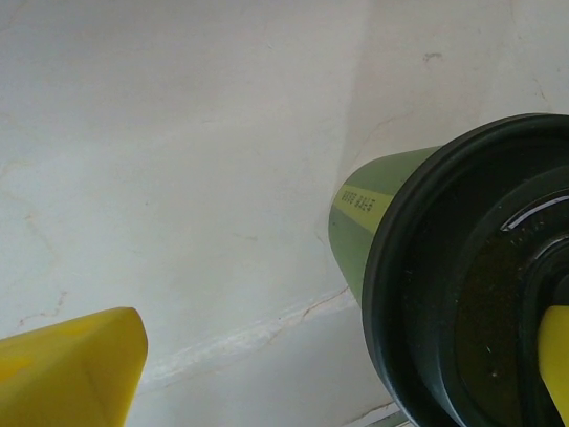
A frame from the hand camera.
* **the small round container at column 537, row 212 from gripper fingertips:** 4.9 centimetres
